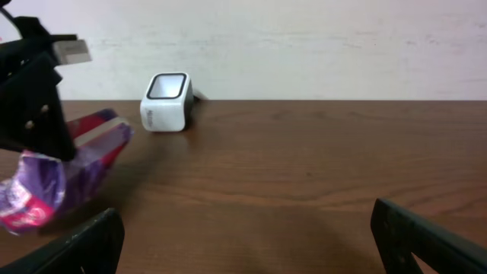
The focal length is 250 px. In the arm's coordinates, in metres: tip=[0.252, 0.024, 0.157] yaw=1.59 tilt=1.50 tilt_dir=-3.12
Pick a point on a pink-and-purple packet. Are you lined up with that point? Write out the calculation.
Pink-and-purple packet: at (53, 185)
Where the gripper would land if lowered vertically: below the picture
Error right in the picture ~ -0.192 m
Error up in the picture ~ 0.122 m
Picture right, in the arm's axes = (cos(yaw), sin(yaw)) = (cos(1.59), sin(1.59)) = (-0.019, 1.000)
Picture up, in the arm's axes = (-sin(yaw), cos(yaw)) = (-1.000, -0.019)
Move = error right * picture right + error up * picture up = -0.192 * (-0.019, 1.000) + 0.122 * (-1.000, -0.019) = (-0.118, -0.194) m
New position = tip + move = (0.252, 0.024) + (-0.118, -0.194) = (0.134, -0.170) m
Length of the move = sqrt((-0.118)**2 + (-0.194)**2) = 0.227 m
Lined up (within 0.02 m)? 0.227 >= 0.02, so no
